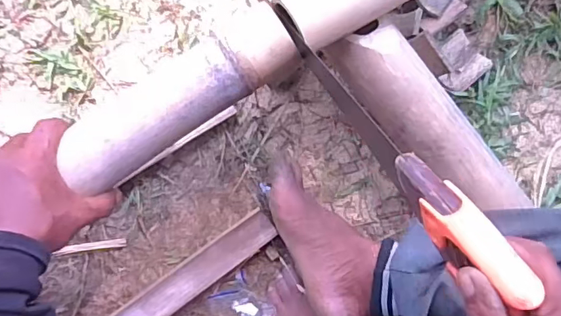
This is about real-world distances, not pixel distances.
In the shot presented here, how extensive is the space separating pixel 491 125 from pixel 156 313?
497 millimetres

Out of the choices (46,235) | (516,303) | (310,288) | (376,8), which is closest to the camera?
(516,303)

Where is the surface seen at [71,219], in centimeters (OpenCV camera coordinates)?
(-17.9, 5.5, 45.6)

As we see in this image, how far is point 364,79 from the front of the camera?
0.536 metres

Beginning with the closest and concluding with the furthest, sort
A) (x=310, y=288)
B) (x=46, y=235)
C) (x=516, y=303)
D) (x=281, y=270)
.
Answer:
(x=516, y=303) → (x=46, y=235) → (x=310, y=288) → (x=281, y=270)

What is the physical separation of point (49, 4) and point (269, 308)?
1.569 ft

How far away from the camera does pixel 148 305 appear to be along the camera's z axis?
622 mm

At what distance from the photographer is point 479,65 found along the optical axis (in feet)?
2.112

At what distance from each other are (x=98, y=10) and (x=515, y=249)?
58.6 cm

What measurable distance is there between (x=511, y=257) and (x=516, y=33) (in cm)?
45.8

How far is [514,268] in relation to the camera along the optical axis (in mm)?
301

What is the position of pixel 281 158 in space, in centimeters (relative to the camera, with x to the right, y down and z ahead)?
(0.5, 0.1, 58.3)

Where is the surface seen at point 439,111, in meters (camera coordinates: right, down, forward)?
(0.175, -0.050, 0.514)

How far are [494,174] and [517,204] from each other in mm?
45

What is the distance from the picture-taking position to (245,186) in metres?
0.643

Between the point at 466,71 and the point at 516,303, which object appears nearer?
the point at 516,303

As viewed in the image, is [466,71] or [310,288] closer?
[310,288]

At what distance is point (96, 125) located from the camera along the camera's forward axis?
48.4 cm

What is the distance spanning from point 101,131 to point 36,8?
0.974 ft

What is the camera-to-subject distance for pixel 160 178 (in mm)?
650

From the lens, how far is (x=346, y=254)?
550 millimetres

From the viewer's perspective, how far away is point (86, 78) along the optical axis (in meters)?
0.661
